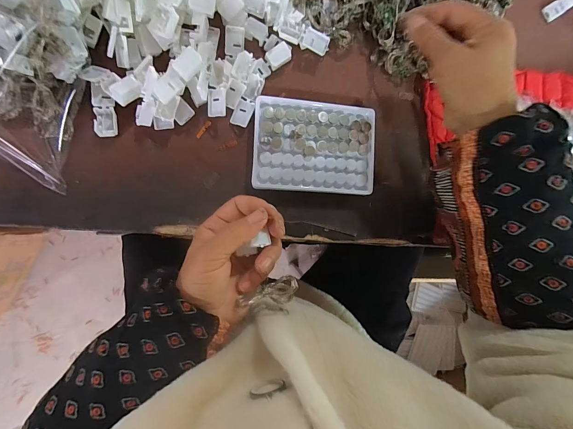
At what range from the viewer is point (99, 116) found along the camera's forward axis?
0.943ft

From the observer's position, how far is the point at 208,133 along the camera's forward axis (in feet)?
1.025

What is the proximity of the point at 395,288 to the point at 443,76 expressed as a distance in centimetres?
36.3

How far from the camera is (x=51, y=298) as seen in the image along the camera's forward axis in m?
0.931

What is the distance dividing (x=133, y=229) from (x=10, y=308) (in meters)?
0.928

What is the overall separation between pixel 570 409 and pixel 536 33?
441 mm

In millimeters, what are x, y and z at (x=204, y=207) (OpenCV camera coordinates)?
(-85, -7, 307)

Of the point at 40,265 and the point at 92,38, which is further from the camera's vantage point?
the point at 40,265

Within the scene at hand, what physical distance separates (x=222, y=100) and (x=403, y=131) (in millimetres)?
209

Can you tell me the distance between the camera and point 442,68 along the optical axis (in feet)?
0.824

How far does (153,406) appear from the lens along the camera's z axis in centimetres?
19.9

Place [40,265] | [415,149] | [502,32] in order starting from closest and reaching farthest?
[502,32] → [415,149] → [40,265]

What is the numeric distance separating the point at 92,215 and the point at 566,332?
1.399 ft

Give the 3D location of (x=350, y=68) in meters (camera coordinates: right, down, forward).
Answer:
(0.074, -0.170, 0.344)

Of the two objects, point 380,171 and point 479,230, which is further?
point 380,171

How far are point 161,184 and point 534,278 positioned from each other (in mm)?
341

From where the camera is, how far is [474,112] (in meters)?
0.244

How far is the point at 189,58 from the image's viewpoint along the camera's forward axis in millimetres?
270

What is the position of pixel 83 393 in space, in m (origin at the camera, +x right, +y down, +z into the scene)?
(-0.160, 0.141, 0.237)

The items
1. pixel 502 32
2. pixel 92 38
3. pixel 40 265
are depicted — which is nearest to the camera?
pixel 502 32

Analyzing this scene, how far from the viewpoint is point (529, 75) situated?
37.8 centimetres

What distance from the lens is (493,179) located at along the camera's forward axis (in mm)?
242

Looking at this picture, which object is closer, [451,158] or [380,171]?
[451,158]
